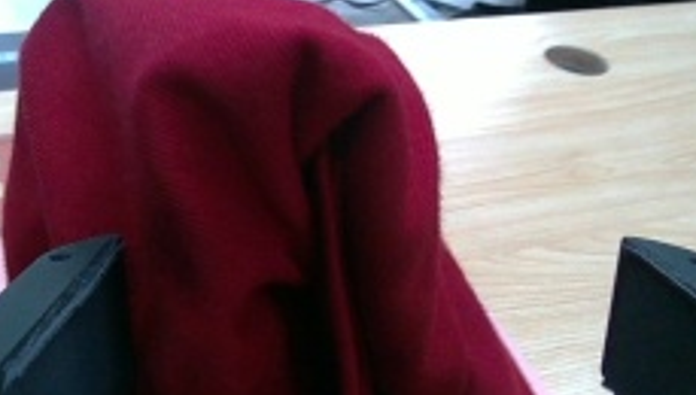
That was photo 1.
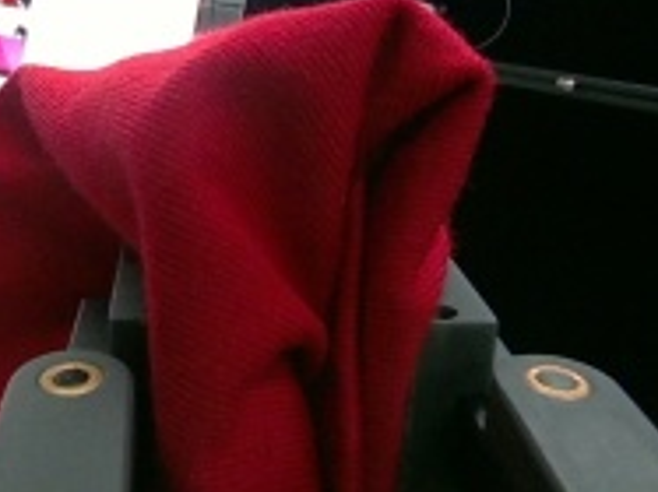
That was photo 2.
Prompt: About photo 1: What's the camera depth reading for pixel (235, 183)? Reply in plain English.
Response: Pixel (235, 183) sits 66 mm from the camera.

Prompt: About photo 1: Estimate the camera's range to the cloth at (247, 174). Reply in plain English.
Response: Measured from the camera, the cloth at (247, 174) is 67 mm away.

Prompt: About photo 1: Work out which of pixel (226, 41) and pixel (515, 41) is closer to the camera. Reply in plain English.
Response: Between pixel (226, 41) and pixel (515, 41), the one more in the foreground is pixel (226, 41).

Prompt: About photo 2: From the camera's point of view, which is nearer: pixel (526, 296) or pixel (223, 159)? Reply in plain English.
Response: Measured from the camera, the closer of pixel (526, 296) and pixel (223, 159) is pixel (223, 159).

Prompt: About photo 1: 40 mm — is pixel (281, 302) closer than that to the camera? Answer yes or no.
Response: No

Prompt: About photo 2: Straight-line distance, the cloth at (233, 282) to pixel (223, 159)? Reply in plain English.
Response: The Euclidean distance from the cloth at (233, 282) to pixel (223, 159) measures 12 mm.

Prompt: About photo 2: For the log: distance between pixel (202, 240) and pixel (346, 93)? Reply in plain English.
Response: The real-world distance between pixel (202, 240) and pixel (346, 93) is approximately 20 mm.

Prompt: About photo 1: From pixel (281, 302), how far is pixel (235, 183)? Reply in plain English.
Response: The 3D distance between pixel (281, 302) and pixel (235, 183) comes to 23 mm.

